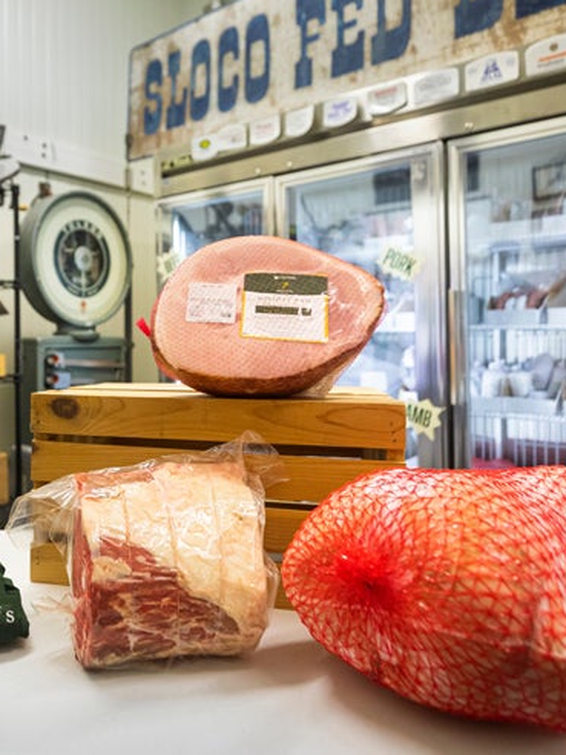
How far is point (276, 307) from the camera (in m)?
0.96
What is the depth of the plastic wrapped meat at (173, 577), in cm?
66.1
